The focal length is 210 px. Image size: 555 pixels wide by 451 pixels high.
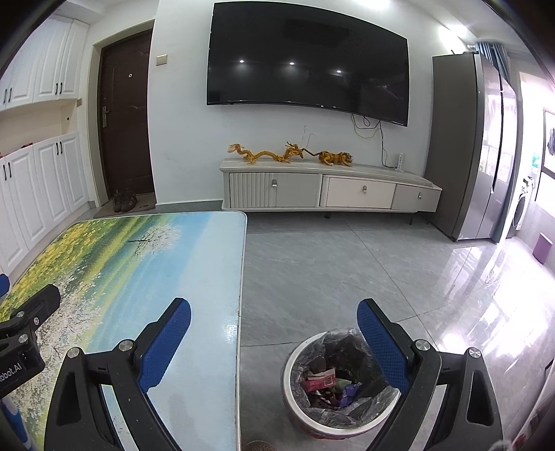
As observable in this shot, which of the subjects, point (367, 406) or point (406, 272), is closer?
point (367, 406)

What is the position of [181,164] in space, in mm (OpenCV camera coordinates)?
(-685, -570, 1406)

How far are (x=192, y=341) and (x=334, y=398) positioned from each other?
390 mm

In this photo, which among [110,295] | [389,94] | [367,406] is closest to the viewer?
[110,295]

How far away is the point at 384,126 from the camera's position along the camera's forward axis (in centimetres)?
139.4

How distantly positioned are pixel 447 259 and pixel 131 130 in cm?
307.8

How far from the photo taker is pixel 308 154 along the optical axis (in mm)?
1424

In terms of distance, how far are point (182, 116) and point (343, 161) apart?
119.1 cm

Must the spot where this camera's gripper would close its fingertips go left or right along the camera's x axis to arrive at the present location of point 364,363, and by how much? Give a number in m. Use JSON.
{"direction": "right", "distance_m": 0.195}

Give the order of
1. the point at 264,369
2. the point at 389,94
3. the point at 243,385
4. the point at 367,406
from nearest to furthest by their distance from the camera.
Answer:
the point at 367,406 → the point at 243,385 → the point at 264,369 → the point at 389,94

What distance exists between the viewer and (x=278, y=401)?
0.50m

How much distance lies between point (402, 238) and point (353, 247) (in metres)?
0.48

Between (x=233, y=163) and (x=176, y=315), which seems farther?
(x=233, y=163)

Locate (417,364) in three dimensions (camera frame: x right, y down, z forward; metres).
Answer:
(0.054, 0.046, 0.056)

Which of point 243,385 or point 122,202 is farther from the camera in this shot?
point 122,202

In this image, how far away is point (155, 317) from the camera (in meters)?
0.23

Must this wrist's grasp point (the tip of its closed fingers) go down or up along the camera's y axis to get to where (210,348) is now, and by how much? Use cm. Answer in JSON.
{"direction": "down", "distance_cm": 7.8}

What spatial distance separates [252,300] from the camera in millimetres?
868

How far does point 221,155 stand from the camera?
4.625ft

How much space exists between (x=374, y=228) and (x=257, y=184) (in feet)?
3.02

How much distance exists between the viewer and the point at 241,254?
35.5cm

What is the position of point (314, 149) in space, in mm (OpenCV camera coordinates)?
(295, -683, 1454)

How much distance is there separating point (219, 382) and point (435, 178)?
2.17m

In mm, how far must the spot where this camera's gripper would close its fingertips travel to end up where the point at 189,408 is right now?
141

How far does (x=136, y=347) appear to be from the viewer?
0.06 m

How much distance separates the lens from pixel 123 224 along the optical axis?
1.433 ft

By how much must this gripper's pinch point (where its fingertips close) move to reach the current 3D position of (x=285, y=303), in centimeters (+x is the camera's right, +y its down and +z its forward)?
(4.5, 21.6, 73.0)
